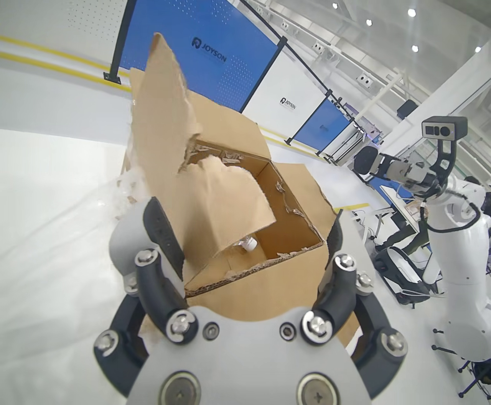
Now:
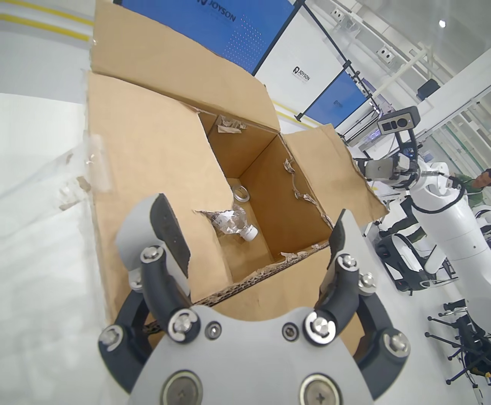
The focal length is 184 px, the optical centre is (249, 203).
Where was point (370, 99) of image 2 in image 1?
[353, 121]
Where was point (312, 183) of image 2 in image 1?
[299, 200]
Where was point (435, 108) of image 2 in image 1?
[415, 126]
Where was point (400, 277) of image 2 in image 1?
[400, 289]
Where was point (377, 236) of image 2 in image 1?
[374, 251]
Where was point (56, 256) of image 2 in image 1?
[97, 264]
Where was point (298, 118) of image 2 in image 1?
[288, 142]
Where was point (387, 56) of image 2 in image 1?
[366, 81]
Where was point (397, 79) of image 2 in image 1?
[378, 102]
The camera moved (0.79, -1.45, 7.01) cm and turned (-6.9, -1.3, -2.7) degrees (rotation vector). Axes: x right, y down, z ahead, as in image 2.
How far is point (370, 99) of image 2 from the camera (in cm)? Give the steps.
Same point in image 1: (353, 121)
Lens distortion: too large to triangulate
Depth by eye ~ 357.1 cm
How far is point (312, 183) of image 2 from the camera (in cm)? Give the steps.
Same point in image 1: (299, 200)
Lens distortion: small
With the camera's turn undone = (299, 200) rotated by (6.9, 1.3, 2.7) degrees = (305, 180)
Disparity in x = 305 - 312 = -7 px, too small to triangulate
Depth by eye ~ 34.3 cm
